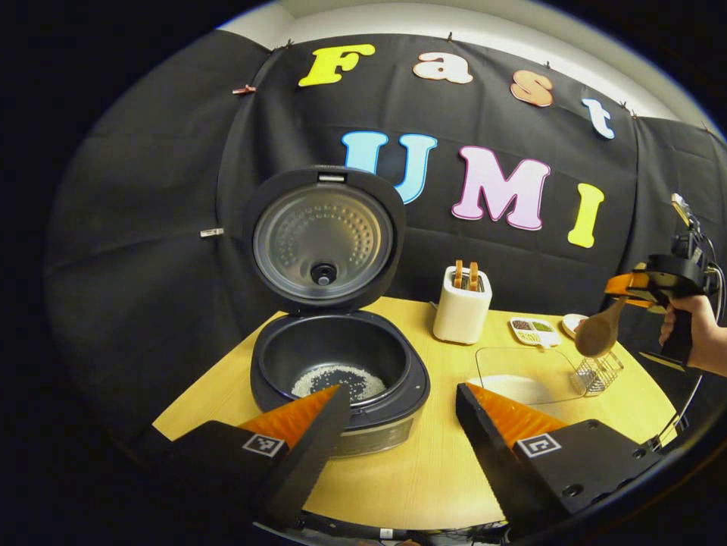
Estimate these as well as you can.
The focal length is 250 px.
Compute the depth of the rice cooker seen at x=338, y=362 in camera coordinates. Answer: 41.0 cm
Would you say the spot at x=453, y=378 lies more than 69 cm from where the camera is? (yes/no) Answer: no
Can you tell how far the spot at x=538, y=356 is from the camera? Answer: 47.3 cm
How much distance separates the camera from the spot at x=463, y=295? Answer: 51.8 cm
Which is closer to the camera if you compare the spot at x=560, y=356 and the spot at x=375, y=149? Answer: the spot at x=560, y=356
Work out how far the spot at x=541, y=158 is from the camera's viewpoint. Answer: 58.9 cm
